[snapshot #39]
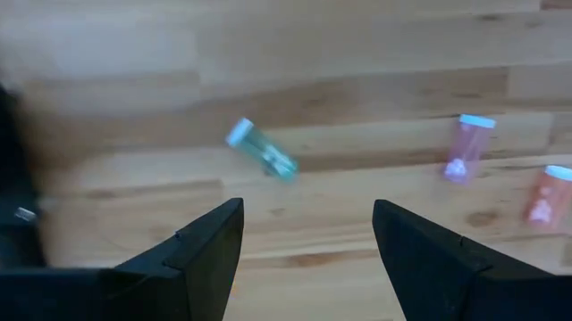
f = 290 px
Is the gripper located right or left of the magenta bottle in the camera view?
left
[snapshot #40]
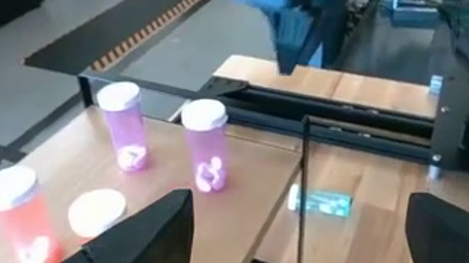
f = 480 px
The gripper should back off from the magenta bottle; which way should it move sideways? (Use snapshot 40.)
right
